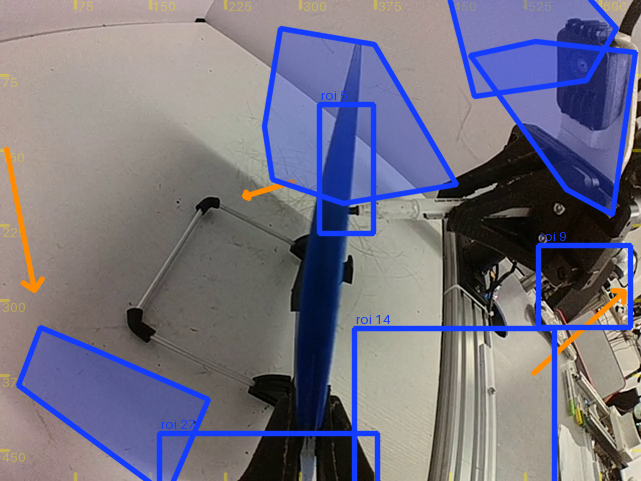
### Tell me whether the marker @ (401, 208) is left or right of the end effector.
right

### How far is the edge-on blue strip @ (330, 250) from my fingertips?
approximately 6.3 cm

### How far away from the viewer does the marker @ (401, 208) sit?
approximately 15.4 cm

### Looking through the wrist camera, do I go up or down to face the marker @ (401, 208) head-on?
up

